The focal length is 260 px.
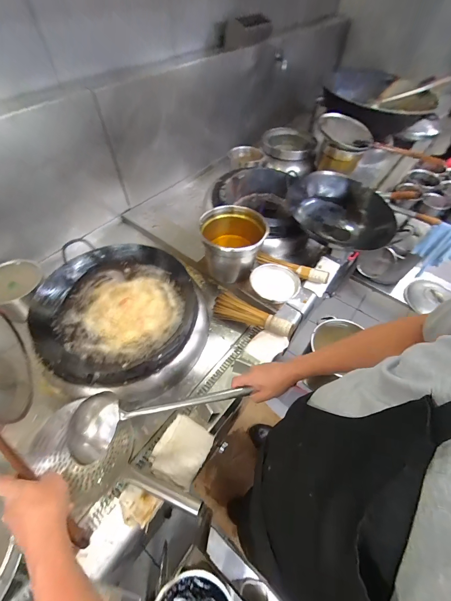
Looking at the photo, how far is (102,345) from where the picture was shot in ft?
2.226

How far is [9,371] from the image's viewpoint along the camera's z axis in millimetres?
704

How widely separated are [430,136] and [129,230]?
6.231 feet

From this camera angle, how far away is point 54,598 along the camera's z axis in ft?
0.846

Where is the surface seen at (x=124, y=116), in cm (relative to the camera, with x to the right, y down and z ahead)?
(-52.4, -95.7, 133.3)

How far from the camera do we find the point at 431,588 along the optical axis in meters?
0.141

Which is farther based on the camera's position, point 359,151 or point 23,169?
point 359,151

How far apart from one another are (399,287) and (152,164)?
190.1cm

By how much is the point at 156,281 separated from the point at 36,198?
25.92 inches

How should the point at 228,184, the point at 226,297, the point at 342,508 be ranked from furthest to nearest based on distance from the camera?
the point at 228,184 > the point at 226,297 > the point at 342,508

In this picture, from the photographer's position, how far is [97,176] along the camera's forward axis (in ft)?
3.532

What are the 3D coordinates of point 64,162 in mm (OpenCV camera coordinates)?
(-616, -529, 981)

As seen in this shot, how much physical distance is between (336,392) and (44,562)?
1.271 ft

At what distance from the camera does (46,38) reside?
2.536 feet

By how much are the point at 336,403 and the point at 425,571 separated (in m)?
0.163

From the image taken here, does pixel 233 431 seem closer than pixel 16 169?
No

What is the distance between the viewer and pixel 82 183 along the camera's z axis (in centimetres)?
106.0

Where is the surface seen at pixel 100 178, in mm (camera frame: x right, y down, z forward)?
(-530, -518, 1086)

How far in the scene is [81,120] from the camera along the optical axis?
2.970ft

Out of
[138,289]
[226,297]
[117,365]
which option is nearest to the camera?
[117,365]

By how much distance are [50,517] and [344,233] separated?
111.6 cm

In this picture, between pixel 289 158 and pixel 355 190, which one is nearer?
pixel 355 190

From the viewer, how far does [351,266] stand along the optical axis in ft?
5.081
